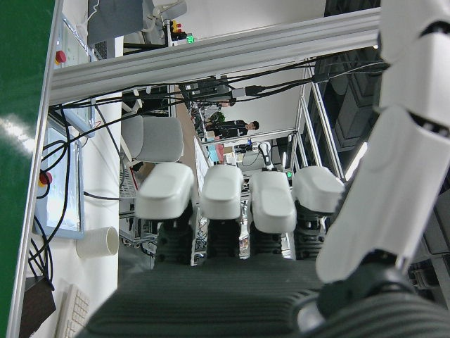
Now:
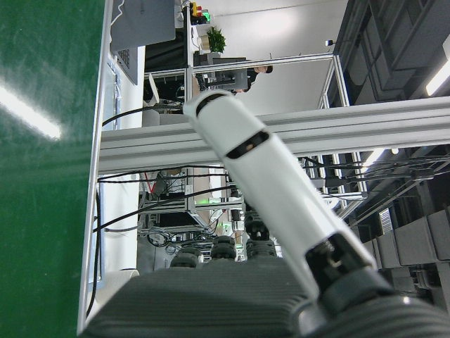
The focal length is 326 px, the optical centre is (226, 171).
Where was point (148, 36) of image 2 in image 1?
[120, 30]
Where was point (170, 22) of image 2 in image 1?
[138, 17]
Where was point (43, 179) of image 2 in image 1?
[8, 37]
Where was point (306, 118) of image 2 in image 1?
[226, 41]
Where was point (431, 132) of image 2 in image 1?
[321, 43]
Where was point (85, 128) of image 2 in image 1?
[43, 28]
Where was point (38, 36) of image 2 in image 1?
out of view
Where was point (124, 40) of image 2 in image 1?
[101, 35]
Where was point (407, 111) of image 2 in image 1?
[303, 30]
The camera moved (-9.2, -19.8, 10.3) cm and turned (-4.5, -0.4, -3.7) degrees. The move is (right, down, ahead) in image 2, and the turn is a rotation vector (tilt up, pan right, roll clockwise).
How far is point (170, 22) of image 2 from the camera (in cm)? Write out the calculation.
Same point in image 1: (138, 17)
Lens distortion: small
Corrected for the turn = (138, 17) rotated by (4.5, 0.4, 3.7) degrees = (148, -21)
Disparity in y = -21 - 22 = -43 px
Pixels from centre = -21 - 171 = -192 px
Depth = (focal length * move down - pixels from centre * move ahead) / disparity = (326 * (-19.8) - (-192) * 10.3) / (-43) = (-6454.8 - (-1977.6)) / (-43) = -4477.2 / (-43) = 104.1 cm
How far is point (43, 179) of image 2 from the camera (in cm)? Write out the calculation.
Same point in image 1: (8, 37)
Lens distortion: small
Corrected for the turn = (8, 37) rotated by (4.5, 0.4, 3.7) degrees = (13, -8)
Disparity in y = -8 - 179 = -187 px
Pixels from centre = -8 - 171 = -179 px
Depth = (focal length * move down - pixels from centre * move ahead) / disparity = (326 * (-19.8) - (-179) * 10.3) / (-187) = (-6454.8 - (-1843.7)) / (-187) = -4611.1 / (-187) = 24.7 cm
